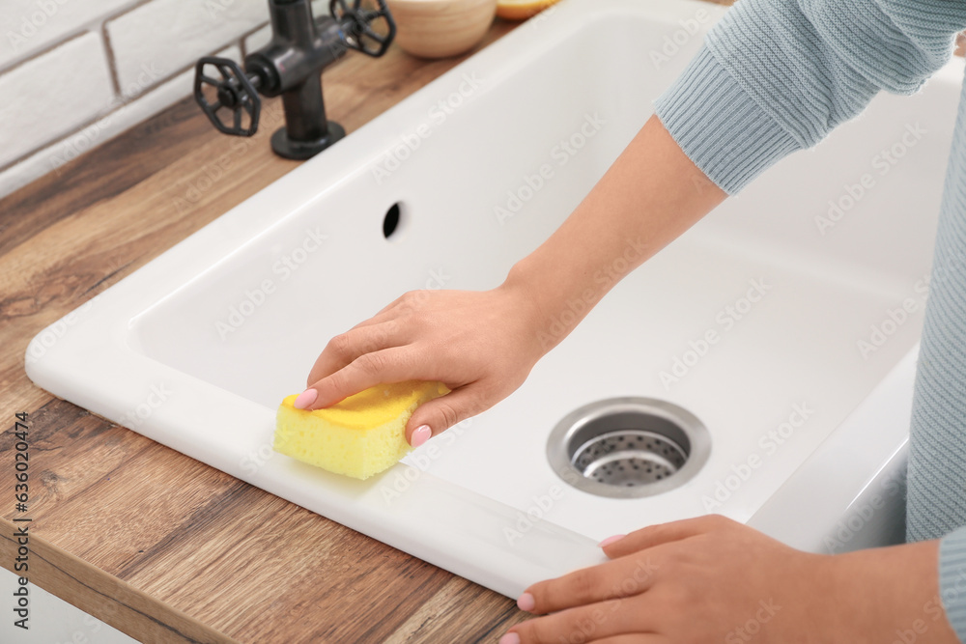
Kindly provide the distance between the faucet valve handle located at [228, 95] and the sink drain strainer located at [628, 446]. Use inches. 15.1
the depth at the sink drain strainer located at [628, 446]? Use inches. 43.5
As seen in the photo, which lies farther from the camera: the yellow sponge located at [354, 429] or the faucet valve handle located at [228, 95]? faucet valve handle
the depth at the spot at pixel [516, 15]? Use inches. 49.9
